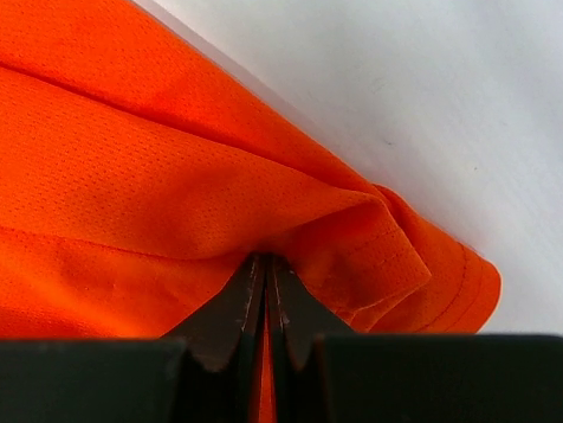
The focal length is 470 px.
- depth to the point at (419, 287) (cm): 14
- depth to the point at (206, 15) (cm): 12
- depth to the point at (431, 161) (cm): 14
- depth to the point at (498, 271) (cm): 17
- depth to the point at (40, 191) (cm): 11
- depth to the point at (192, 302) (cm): 14
